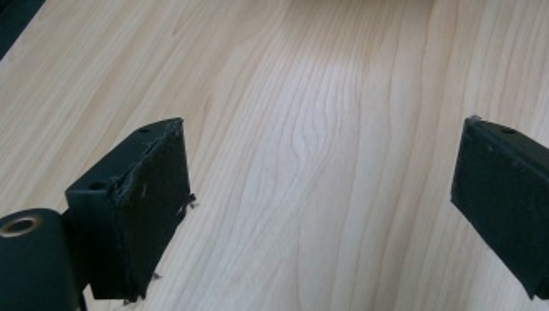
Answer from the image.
**Question:** Quick one: depth of the spot at (x=349, y=275), in millimeters? No need to be exact. Write numbers in words.
**Answer:** one hundred seventy-four millimetres

**Question:** So how far away from us is the spot at (x=167, y=301) in this picture, in millimeters? No need to be exact. Write numbers in words.
**Answer:** two hundred two millimetres

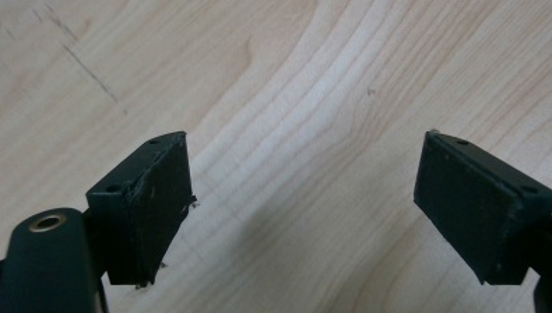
**Question:** Quick one: depth of the spot at (x=488, y=165), in millimeters? No need to be exact. Write numbers in words.
**Answer:** seventy-three millimetres

**Question:** So how far away from us is the spot at (x=343, y=49) in this picture, in millimeters? No need to be exact. Write numbers in words.
**Answer:** one hundred forty-nine millimetres

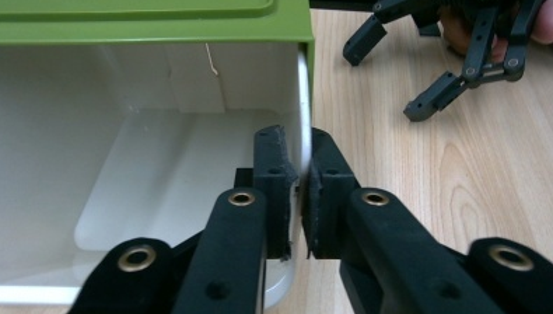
**Question:** Quick one: depth of the spot at (x=440, y=188), in millimeters? No need to be exact. Write numbers in words.
**Answer:** two hundred six millimetres

**Question:** So how far away from us is the spot at (x=195, y=126) in this picture, in millimeters? No need to be exact. Write numbers in words.
**Answer:** two hundred thirty-eight millimetres

